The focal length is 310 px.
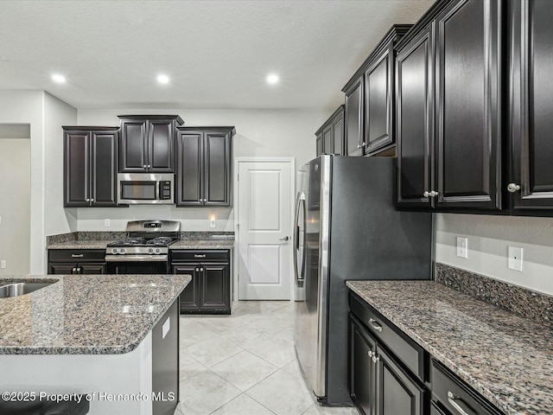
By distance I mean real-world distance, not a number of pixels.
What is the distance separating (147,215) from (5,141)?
238cm

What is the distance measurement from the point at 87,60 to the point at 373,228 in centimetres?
310

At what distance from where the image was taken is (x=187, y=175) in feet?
13.7

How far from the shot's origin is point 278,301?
455 centimetres

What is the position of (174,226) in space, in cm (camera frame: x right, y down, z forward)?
(-148, 27, 444)

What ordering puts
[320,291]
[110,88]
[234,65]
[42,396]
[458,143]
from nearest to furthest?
1. [42,396]
2. [458,143]
3. [320,291]
4. [234,65]
5. [110,88]

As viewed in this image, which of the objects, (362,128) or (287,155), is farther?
(287,155)

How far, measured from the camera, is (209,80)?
349 centimetres

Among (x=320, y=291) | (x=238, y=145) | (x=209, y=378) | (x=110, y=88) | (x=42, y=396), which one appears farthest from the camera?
(x=238, y=145)

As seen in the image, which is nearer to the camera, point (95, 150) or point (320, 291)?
point (320, 291)

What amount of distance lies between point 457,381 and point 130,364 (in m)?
1.24

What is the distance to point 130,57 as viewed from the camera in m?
2.92

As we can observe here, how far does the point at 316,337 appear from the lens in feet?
7.27

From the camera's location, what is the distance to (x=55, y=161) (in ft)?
13.2

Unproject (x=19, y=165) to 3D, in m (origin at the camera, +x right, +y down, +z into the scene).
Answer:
(-3.86, -0.63, 4.60)

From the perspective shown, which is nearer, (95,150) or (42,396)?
(42,396)

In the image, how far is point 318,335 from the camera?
7.18 feet

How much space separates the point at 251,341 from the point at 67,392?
7.14 feet

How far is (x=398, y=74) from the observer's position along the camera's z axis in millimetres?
2004

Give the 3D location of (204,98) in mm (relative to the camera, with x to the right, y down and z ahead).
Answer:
(-964, -1449, 4098)

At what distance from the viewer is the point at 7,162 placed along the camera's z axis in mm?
4574

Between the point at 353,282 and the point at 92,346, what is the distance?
1.56m

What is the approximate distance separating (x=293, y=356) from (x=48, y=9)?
343 cm
